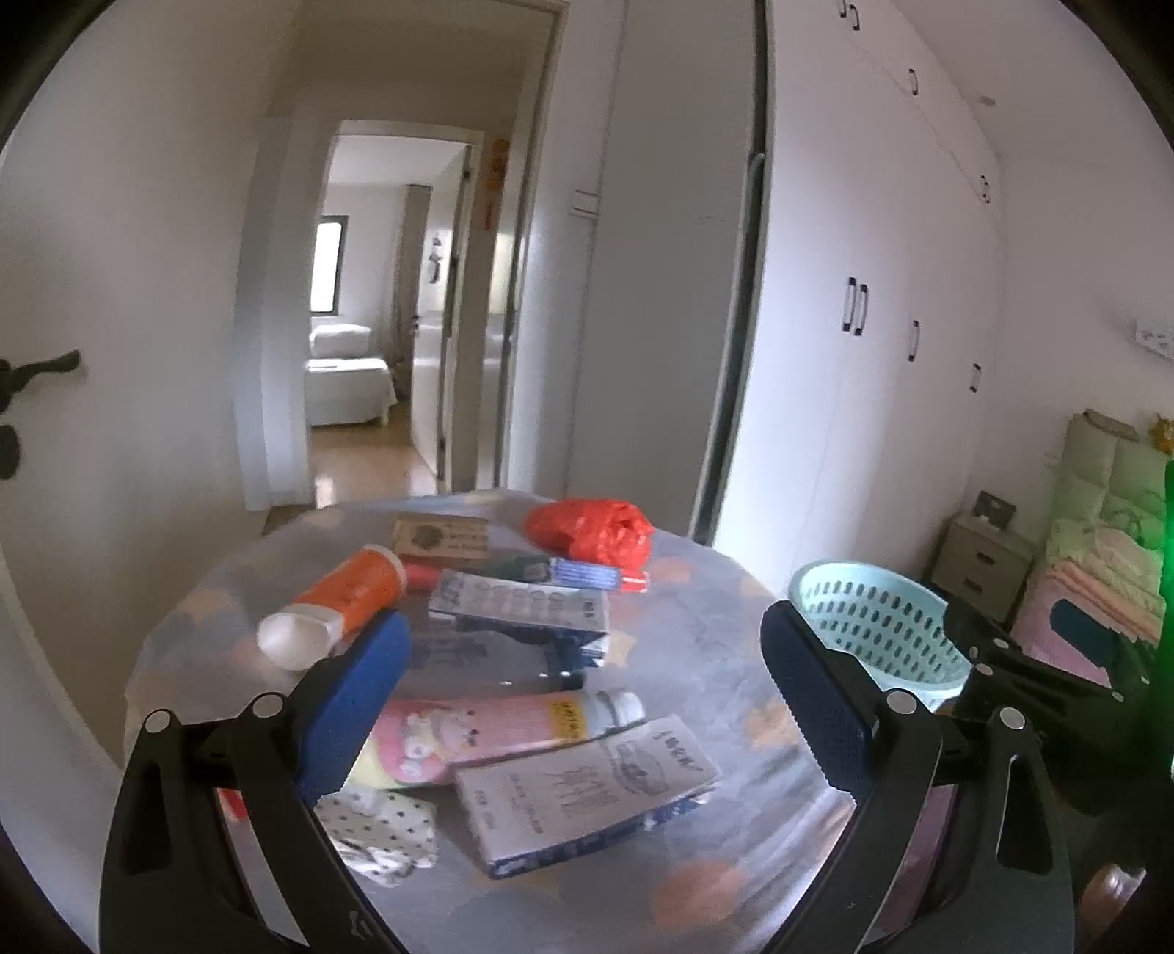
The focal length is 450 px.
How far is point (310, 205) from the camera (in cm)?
153.0
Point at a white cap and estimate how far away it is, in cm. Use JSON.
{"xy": [625, 707], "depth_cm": 23.6}
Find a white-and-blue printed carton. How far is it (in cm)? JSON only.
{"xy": [588, 793], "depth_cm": 18.5}
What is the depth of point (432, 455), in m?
2.730
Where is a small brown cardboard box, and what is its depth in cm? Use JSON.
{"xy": [441, 536], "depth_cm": 37.5}
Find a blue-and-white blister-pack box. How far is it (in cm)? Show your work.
Pixel: (522, 606)
Opposite edges: (431, 597), (607, 621)
Span in pixels = sqrt((607 - 431)**2 + (621 - 597)**2) = 178 px
True span ~ 12.9 cm
Distance from the camera = focal length * true span / span in pixels = 450 * 12.9 / 178 = 32.6 cm
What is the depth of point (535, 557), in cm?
42.5
